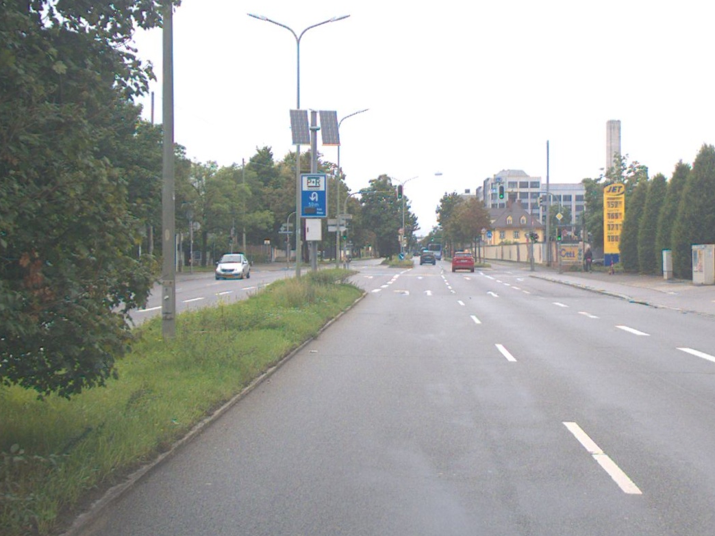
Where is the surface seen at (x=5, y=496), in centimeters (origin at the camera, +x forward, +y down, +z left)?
(544, 105, 168)

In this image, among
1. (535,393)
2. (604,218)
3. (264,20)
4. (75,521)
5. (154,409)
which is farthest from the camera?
(604,218)

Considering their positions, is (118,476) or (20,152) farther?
(118,476)

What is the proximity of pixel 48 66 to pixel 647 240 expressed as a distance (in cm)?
5936

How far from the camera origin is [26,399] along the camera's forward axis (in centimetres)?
878

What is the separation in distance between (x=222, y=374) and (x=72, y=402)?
3.44 metres

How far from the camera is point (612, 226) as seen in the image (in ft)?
251

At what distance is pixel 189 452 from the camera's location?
8417mm

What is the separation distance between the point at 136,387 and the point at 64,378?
2.80 m

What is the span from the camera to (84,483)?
644cm

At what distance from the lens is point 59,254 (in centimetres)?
641

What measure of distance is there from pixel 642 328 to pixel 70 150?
20.6 metres

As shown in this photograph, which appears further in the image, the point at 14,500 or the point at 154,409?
the point at 154,409

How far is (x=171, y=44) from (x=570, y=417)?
24.7 ft

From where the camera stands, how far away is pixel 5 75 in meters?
5.09

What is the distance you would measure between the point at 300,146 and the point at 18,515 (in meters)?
34.7

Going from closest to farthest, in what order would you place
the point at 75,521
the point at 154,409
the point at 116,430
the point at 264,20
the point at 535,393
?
1. the point at 75,521
2. the point at 116,430
3. the point at 154,409
4. the point at 535,393
5. the point at 264,20

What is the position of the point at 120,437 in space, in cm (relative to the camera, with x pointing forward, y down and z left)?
(753, 108, 158)

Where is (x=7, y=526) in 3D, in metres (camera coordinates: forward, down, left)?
(5.42, 1.18, 1.67)

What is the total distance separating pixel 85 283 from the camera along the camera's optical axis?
6.64m

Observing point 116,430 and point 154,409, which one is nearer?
point 116,430

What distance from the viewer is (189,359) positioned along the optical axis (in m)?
12.2

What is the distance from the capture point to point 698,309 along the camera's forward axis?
109ft
